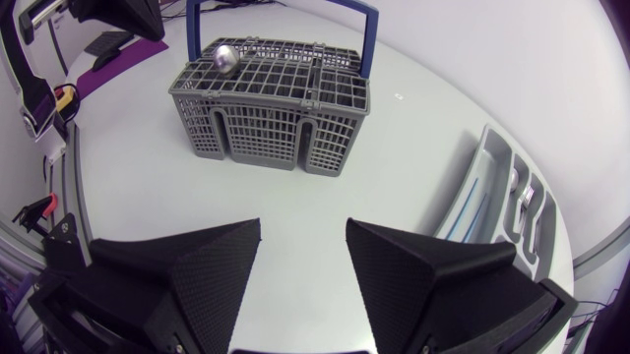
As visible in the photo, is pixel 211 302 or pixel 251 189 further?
pixel 251 189

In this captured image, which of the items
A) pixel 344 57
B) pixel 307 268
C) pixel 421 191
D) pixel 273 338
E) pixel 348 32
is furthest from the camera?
pixel 348 32

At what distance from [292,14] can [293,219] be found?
32.15 inches

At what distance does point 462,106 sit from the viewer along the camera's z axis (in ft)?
1.57

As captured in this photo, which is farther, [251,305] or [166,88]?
[166,88]

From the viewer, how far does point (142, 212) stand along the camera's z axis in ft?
0.78

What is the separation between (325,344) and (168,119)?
0.41m

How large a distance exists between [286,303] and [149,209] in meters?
0.21

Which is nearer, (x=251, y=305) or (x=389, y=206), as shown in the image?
(x=251, y=305)

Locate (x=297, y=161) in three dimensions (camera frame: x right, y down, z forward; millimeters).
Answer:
(-12, -6, 313)

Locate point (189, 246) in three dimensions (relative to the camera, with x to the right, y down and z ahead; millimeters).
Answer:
(-36, 25, 60)

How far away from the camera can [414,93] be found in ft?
1.53

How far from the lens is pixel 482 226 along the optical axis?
0.26 meters

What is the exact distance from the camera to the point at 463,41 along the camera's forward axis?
45.0 cm

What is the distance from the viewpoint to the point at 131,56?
1.611ft

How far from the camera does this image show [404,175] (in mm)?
319

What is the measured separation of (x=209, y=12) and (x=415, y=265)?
3.558 feet

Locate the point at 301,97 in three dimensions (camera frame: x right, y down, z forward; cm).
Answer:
(-0.4, -7.1, 22.5)

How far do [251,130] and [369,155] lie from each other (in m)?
0.18

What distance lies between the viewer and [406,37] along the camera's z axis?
580 millimetres

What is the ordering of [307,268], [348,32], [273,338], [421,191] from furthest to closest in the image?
[348,32] > [421,191] > [307,268] > [273,338]

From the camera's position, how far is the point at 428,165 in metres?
0.34

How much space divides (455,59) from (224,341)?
0.76m
